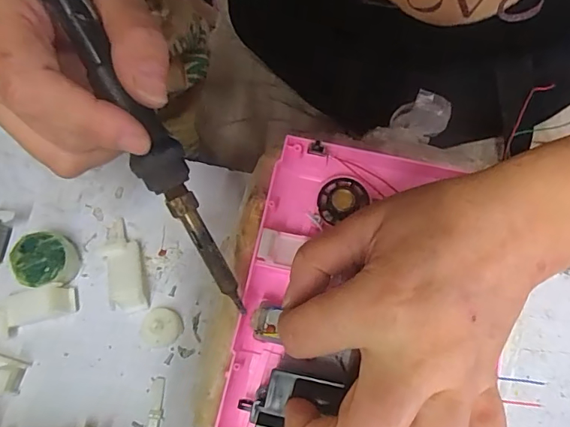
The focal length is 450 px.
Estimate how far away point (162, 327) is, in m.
0.261
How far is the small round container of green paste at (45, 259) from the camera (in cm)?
26.6
